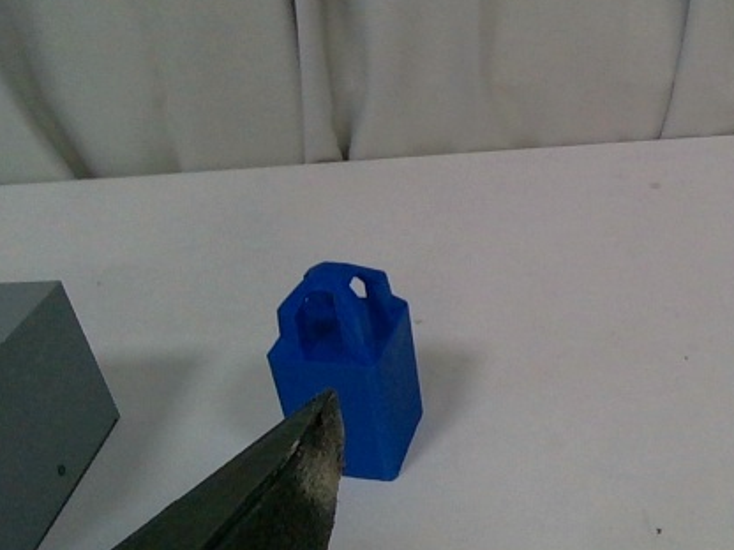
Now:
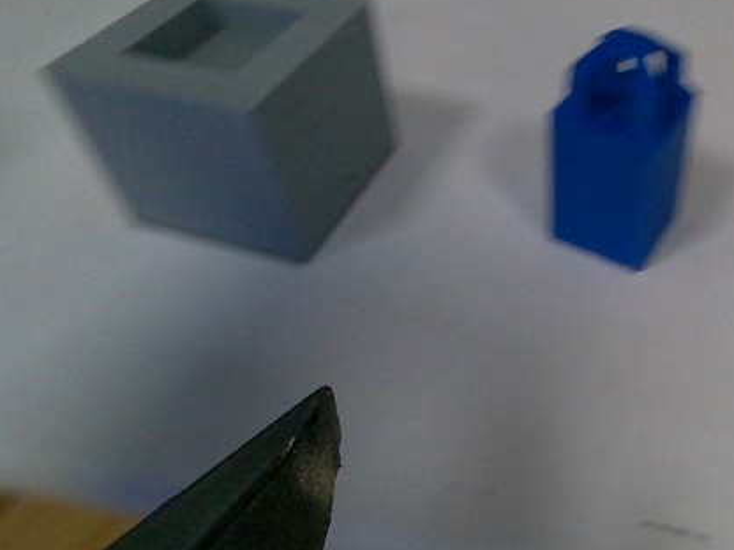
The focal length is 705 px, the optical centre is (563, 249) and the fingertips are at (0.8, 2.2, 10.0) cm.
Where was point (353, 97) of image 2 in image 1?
[57, 381]
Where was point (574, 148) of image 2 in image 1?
[299, 381]
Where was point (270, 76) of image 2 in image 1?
out of view
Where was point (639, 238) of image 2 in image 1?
[386, 450]
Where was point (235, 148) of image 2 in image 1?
out of view
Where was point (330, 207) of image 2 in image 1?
[44, 503]
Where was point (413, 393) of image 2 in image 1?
out of view
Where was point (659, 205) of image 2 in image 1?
[395, 412]
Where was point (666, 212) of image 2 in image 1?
[409, 415]
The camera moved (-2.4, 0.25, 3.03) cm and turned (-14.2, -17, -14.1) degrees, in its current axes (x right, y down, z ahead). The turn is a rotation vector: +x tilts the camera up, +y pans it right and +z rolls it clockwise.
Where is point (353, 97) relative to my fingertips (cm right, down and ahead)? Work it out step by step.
Match in image 1: (57, 381)
Lens distortion: small, but the shift is too small to rely on once the turn is undone
Estimated depth ~ 30.5 cm
Right of the camera = (x - centre x) * depth / focal length = (353 - 563) * 30.5 / 705 = -9.1 cm
Down from the camera = (y - centre y) * depth / focal length = (97 - 249) * 30.5 / 705 = -6.6 cm
From the fingertips = (right, down, depth) - fingertips = (-9.1, -6.6, 30.5) - (0.8, 2.2, 10.0) = (-9.9, -8.8, 20.5) cm
Between the fingers? no
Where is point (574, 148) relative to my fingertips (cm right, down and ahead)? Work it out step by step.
Match in image 1: (299, 381)
Lens distortion: small
Without the rotation = (299, 381) rotated by (14.2, 17, 14.1) degrees = (518, 164)
Disparity in x = 518 - 574 = -56 px
Pixels from centre = 518 - 563 = -45 px
Depth = (focal length * move right - pixels from centre * move ahead) / disparity = (705 * (-2.4) - (-45) * 3.03) / (-56) = (-1692 - (-136.35)) / (-56) = -1555.65 / (-56) = 27.8 cm
Right of the camera = (x - centre x) * depth / focal length = (574 - 563) * 27.8 / 705 = 0.4 cm
Down from the camera = (y - centre y) * depth / focal length = (148 - 249) * 27.8 / 705 = -4.0 cm
From the fingertips = (right, down, depth) - fingertips = (0.4, -4.0, 27.8) - (0.8, 2.2, 10.0) = (-0.4, -6.2, 17.8) cm
Between the fingers? no
